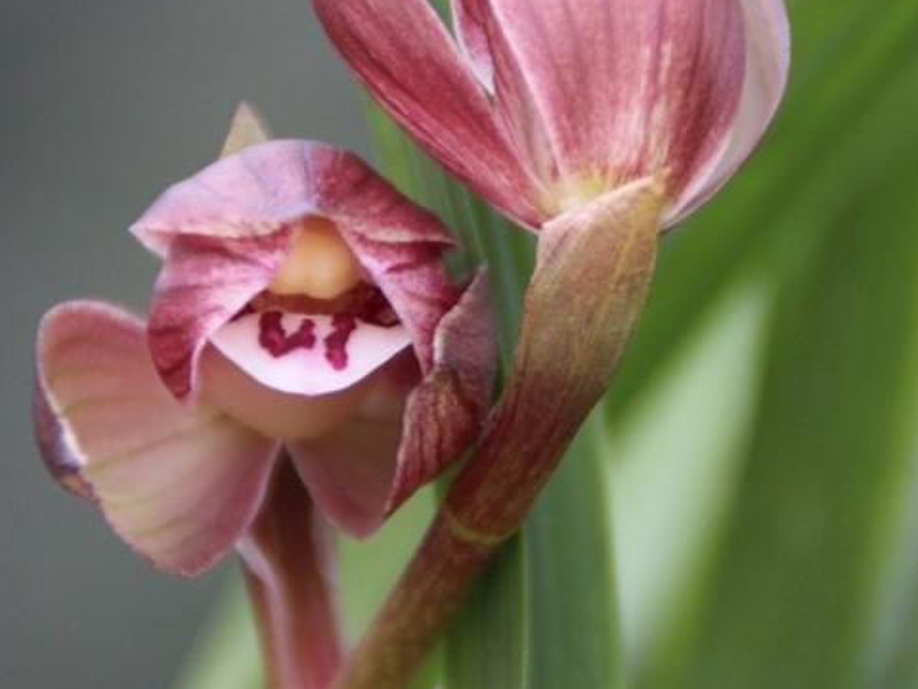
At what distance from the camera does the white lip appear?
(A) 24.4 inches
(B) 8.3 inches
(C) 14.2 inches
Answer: B
